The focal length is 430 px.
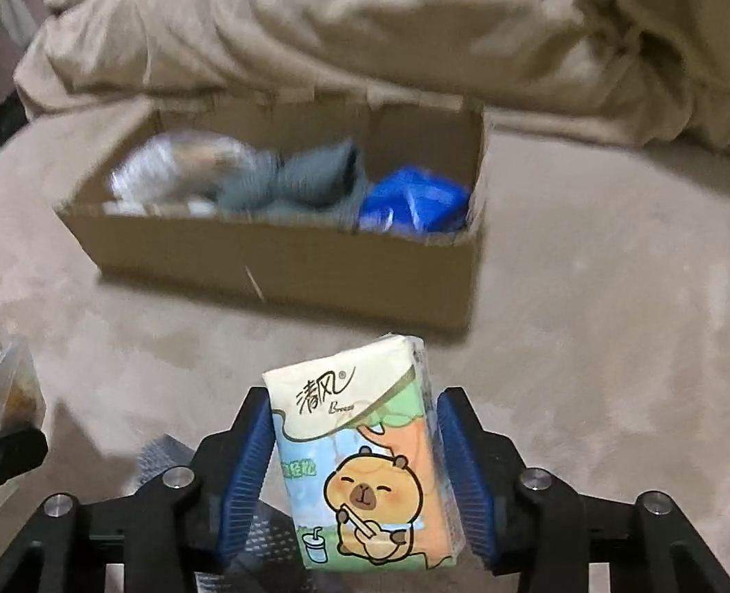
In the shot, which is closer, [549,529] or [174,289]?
[549,529]

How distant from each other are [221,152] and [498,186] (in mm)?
195

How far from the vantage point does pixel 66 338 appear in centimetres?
23.1

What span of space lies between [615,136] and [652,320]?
0.209 m

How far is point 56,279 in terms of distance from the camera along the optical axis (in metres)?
0.266

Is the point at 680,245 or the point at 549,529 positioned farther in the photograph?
the point at 680,245

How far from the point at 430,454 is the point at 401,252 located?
9.2 centimetres

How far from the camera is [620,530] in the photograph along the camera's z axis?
0.213ft

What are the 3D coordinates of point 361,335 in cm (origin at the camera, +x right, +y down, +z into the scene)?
(-0.2, 2.0, 21.8)

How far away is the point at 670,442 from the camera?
0.538 feet

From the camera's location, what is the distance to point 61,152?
408 mm

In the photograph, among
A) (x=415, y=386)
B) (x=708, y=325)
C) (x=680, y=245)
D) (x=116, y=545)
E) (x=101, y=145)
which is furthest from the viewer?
(x=101, y=145)

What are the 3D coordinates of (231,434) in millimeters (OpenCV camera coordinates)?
(-32, 33, 95)

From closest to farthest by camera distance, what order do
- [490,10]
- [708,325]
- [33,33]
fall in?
[708,325] < [490,10] < [33,33]

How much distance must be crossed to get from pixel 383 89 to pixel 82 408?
0.343m

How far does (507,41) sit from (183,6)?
35.4cm

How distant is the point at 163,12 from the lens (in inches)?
14.77

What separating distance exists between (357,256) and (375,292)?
0.084ft

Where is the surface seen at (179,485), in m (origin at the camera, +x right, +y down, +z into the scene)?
(-0.037, 0.038, 0.074)

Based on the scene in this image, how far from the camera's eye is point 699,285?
22.0cm

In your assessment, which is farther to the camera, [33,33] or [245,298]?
[33,33]

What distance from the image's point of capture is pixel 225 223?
182 millimetres

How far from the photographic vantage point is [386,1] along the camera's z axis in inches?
11.49
